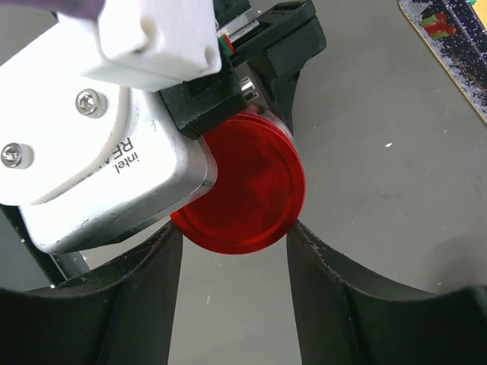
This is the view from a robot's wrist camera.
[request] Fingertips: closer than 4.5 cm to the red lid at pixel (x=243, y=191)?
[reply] Yes.
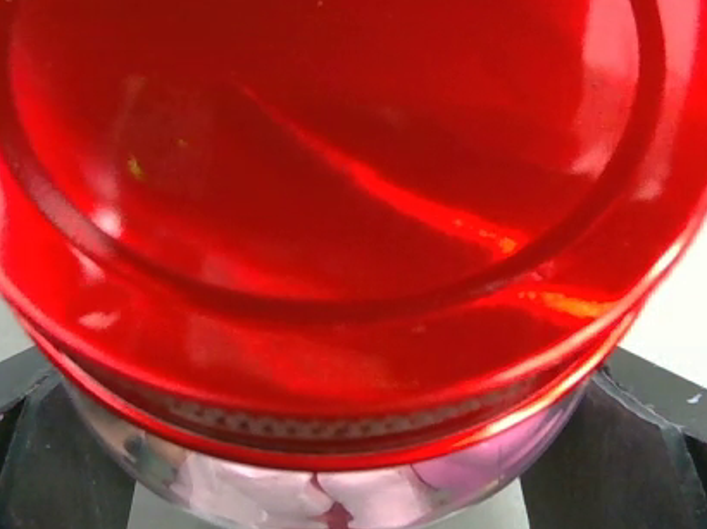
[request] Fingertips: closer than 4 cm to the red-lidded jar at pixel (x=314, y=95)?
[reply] No.
